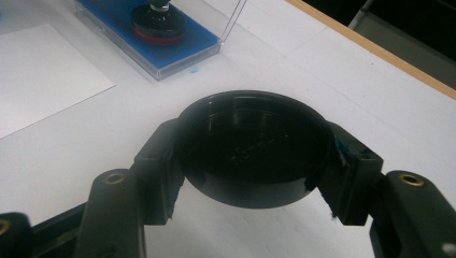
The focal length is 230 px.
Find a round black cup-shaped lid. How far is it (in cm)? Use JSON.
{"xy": [255, 139], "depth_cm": 11.2}
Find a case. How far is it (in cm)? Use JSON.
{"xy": [211, 14], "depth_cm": 31.7}
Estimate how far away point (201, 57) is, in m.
0.246
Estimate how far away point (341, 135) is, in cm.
8.8
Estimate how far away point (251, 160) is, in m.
0.097
